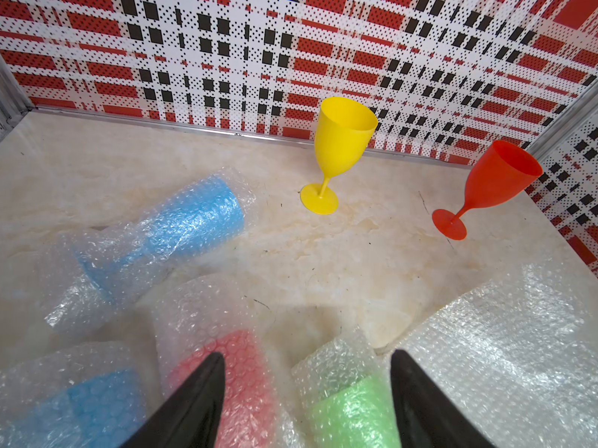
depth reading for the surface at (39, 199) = 14 inches.
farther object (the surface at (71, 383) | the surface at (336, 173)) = The surface at (336, 173).
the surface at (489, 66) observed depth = 21 inches.
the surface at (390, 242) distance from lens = 18 inches.
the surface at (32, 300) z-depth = 11 inches.
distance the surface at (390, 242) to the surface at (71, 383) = 17 inches.
